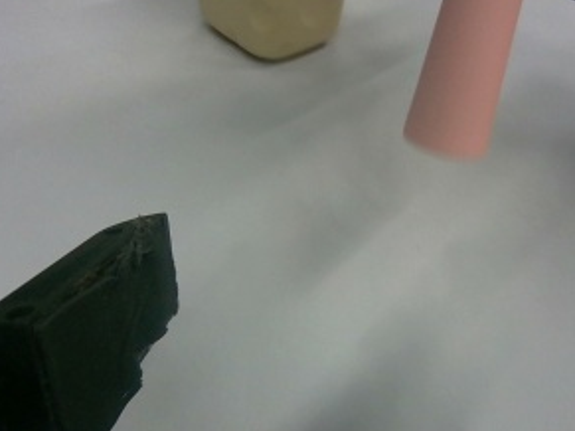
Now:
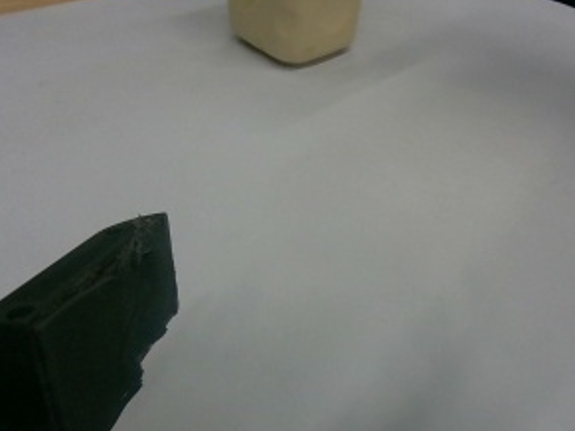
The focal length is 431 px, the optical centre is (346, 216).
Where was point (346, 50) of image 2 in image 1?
[328, 43]
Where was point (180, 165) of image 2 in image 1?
[136, 183]
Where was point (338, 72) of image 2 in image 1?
[319, 69]
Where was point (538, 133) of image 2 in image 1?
[530, 147]
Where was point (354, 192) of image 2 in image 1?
[330, 219]
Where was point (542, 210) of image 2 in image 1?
[530, 241]
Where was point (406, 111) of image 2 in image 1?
[390, 119]
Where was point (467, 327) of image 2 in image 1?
[446, 383]
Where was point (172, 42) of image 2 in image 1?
[134, 28]
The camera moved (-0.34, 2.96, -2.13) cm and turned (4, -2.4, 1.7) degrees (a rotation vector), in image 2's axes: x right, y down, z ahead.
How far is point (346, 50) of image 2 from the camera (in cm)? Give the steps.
Match in image 1: (328, 43)
Lens distortion: small
With the camera's turn undone = (328, 43) rotated by (-4, 2.4, -1.7) degrees = (342, 78)
Parallax in y = 78 - 50 = 28 px
Pixels from centre = 78 - 216 = -138 px
Depth = (focal length * move down - pixels from centre * move ahead) / parallax = (431 * 2.96 - (-138) * (-2.13)) / 28 = (1275.76 - 293.94) / 28 = 981.82 / 28 = 35.1 cm
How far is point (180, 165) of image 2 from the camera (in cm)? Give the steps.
Match in image 1: (136, 183)
Lens distortion: small
With the camera's turn undone = (136, 183) rotated by (-4, 2.4, -1.7) degrees = (158, 219)
Parallax in y = 219 - 165 = 54 px
Pixels from centre = 219 - 216 = 3 px
Depth = (focal length * move down - pixels from centre * move ahead) / parallax = (431 * 2.96 - 3 * (-2.13)) / 54 = (1275.76 - (-6.39)) / 54 = 1282.15 / 54 = 23.7 cm
